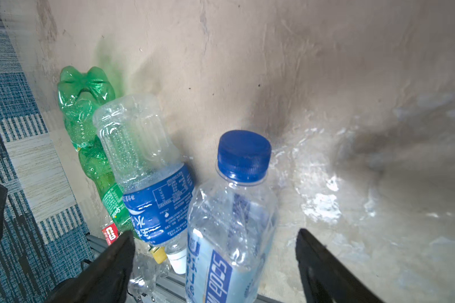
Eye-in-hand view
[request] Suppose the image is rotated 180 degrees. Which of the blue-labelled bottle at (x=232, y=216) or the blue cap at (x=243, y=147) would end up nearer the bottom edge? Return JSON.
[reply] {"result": "the blue cap"}
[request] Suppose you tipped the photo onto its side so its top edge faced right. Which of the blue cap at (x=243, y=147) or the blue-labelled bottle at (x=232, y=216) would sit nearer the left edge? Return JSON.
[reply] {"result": "the blue-labelled bottle"}
